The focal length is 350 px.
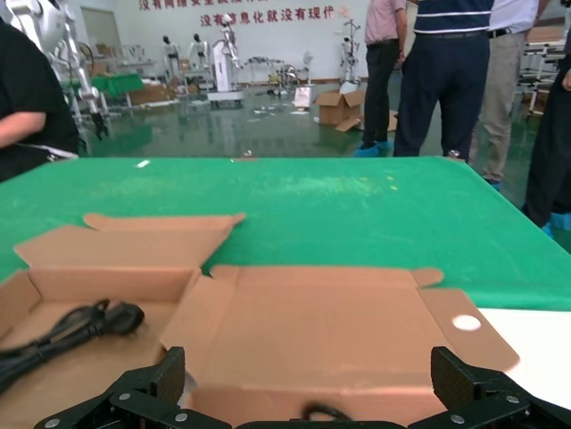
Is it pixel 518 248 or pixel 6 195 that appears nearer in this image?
pixel 518 248

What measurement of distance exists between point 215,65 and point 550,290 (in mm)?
6274

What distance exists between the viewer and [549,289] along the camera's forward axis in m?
0.440

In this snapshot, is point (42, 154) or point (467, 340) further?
point (42, 154)

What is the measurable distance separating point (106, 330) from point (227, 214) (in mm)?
331

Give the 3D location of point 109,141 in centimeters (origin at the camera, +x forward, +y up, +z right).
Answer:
(433.5, 92.6, -221.9)

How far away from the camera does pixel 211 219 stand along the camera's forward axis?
2.185 ft

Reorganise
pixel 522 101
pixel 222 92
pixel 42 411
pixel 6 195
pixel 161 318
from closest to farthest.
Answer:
pixel 42 411 < pixel 161 318 < pixel 6 195 < pixel 522 101 < pixel 222 92

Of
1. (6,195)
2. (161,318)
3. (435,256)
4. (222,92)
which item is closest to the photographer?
(161,318)

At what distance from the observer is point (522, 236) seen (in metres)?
0.559

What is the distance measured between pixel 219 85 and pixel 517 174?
4.869m

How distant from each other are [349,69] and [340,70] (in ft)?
0.570

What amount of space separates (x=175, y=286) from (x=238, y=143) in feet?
12.335

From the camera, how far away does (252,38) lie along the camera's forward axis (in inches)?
244.92

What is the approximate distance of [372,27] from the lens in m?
2.749

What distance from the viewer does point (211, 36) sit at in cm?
638.0

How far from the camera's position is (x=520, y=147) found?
10.553 ft

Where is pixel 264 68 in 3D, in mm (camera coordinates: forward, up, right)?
(6338, 2680, -410)

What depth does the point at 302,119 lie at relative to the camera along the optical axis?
16.721 ft

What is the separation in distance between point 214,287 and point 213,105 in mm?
6617

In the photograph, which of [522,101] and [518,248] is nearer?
[518,248]

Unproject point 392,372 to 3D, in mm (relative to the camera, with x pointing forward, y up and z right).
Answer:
(301, -135, 91)

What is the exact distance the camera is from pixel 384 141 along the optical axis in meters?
3.257
